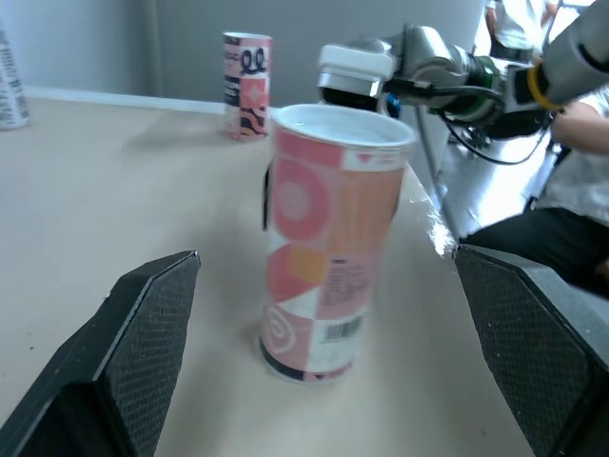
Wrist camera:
sensor-to-seated person located at <588, 132> distance ... 88 centimeters
measured depth of the spot at <353, 149> ... 15 centimeters
nearer of the spot at <249, 419> and the spot at <138, 286> ... The spot at <138, 286>
the spot at <335, 422> z distance from camera ... 20 centimeters
the spot at <540, 335> depth value ... 7 centimeters
estimated 3D distance, the spot at <335, 422> to the seated person located at <588, 132> ... 100 centimeters
the spot at <560, 369> range from camera ... 6 centimeters
